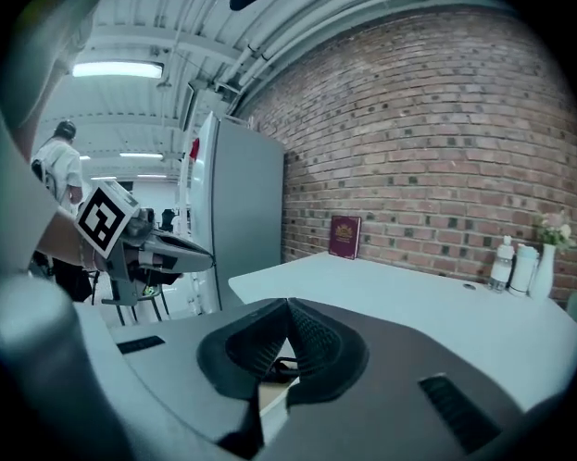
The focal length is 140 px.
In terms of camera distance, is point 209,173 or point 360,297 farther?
point 209,173

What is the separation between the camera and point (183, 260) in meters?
0.170

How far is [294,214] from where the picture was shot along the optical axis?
1040 mm

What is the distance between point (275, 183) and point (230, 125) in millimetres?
472

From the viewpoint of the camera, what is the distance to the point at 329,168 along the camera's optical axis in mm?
797

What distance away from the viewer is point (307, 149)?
899 millimetres

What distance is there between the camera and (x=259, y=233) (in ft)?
3.021

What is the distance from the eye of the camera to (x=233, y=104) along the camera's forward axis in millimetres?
1531

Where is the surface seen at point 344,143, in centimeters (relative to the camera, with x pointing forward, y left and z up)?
(70.8, -32.3, 50.5)

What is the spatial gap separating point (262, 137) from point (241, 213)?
52.9cm

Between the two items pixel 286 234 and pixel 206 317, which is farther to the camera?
pixel 286 234

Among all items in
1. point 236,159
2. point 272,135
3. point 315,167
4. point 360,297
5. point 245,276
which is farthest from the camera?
point 272,135

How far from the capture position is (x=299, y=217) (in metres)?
0.999

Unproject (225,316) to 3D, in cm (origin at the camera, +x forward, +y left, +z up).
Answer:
(7.4, 3.9, -5.2)

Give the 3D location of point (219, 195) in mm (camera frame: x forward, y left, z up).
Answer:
(697, 373, 186)

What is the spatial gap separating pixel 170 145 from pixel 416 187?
4925 mm

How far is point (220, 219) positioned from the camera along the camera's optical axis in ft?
2.368

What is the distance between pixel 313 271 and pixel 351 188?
1.618 feet

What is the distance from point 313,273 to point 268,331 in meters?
0.483

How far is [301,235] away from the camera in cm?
99.9

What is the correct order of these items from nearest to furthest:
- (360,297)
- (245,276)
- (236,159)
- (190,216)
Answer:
1. (360,297)
2. (245,276)
3. (236,159)
4. (190,216)

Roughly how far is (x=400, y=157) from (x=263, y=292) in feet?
2.646

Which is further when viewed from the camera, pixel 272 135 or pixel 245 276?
pixel 272 135
